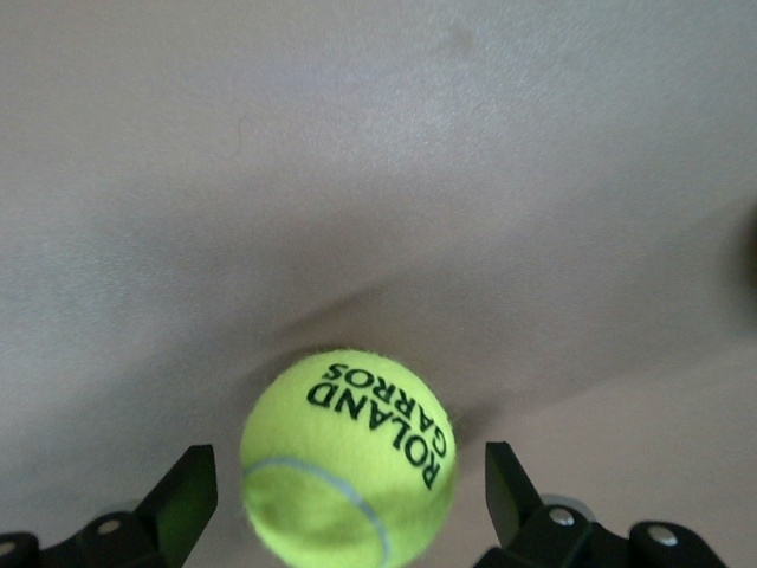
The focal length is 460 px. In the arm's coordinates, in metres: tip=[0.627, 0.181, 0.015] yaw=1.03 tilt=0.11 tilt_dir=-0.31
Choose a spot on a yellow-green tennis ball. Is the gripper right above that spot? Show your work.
Yellow-green tennis ball: pixel (350, 473)
Where the gripper would land: (351, 452)
Offset right in the image ≈ 0.001 m
Offset up in the image ≈ 0.020 m (as if seen from straight overhead; perspective puts the point's pixel below the landing spot)
Image right, in the arm's axes = (cos(yaw), sin(yaw)) = (cos(1.03), sin(1.03)) = (0.515, 0.857)
Image up, in the arm's axes = (-sin(yaw), cos(yaw)) = (-0.857, 0.515)
Move = offset right × image right + offset up × image up = 0.001 × (0.515, 0.857) + 0.020 × (-0.857, 0.515) = (-0.017, 0.011) m
New position = tip + move = (0.627, 0.181) + (-0.017, 0.011) = (0.610, 0.192) m
Length of the move = √((-0.017)² + 0.011²) = 0.02025 m
Lined up (within 0.02 m)? 0.02025 ≥ 0.02, so no
